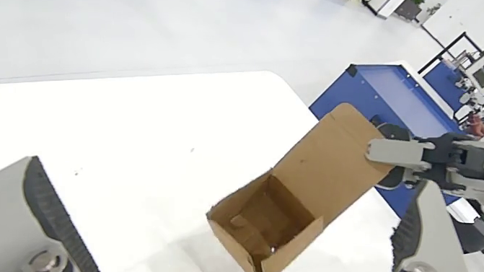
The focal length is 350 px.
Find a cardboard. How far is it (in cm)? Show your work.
Position in the image: (270, 218)
Edges: (279, 161), (329, 223)
Size in pixels = sqrt((329 - 279)**2 + (223 - 161)**2) = 80 px
Physical size ~ 7.9 cm
Depth = focal length * physical size / size in pixels = 350 * 7.9 / 80 = 34.6 cm
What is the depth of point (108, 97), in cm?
47.4
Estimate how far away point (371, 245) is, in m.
0.650
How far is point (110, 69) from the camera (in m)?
1.565
